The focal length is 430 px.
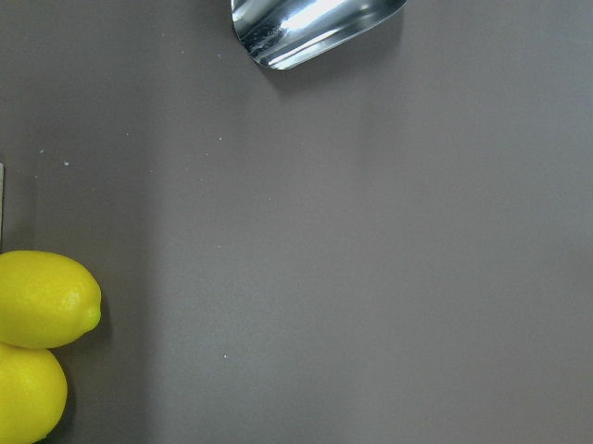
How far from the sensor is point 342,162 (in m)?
0.349

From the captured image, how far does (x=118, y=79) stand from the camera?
12.75 inches

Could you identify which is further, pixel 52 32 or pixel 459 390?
pixel 459 390

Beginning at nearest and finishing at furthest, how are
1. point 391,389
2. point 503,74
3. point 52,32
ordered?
point 52,32, point 503,74, point 391,389

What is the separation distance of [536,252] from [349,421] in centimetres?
22.2

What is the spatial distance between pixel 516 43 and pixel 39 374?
44.7 centimetres

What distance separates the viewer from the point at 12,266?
0.951 ft

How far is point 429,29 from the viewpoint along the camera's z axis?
34.2 centimetres

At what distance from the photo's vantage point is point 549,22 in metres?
0.352

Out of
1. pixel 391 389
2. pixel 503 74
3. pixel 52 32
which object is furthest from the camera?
pixel 391 389

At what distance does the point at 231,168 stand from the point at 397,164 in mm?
136

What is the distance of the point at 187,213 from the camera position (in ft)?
1.119

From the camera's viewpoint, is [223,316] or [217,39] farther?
[223,316]

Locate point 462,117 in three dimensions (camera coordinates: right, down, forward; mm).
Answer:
(136, -86, 354)

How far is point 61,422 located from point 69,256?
5.50 inches

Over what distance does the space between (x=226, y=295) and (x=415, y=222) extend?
169 millimetres

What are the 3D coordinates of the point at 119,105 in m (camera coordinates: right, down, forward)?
(-0.135, -0.088, 0.326)

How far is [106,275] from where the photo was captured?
0.341 metres

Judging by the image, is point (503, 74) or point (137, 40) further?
point (503, 74)

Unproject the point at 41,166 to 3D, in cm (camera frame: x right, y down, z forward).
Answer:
(-19.5, -4.2, 32.6)

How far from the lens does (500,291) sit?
378 millimetres

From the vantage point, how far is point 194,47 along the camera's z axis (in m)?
0.327

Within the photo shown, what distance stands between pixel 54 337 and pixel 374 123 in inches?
11.18
